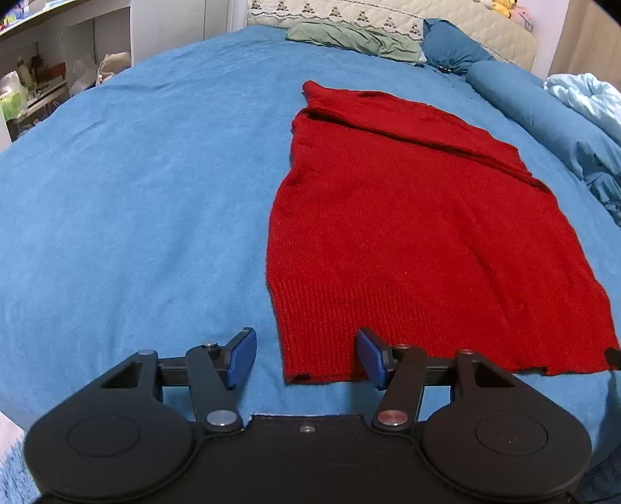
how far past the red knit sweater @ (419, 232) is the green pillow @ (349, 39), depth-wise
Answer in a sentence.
My estimate is 75.5 cm.
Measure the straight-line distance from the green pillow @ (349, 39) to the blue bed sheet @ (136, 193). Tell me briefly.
Just about 129.4 cm.
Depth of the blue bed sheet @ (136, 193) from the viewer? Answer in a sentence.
The depth is 21.8 cm.
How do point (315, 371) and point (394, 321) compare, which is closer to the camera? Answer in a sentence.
Point (315, 371) is nearer.
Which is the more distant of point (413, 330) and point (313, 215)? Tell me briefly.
Looks like point (313, 215).
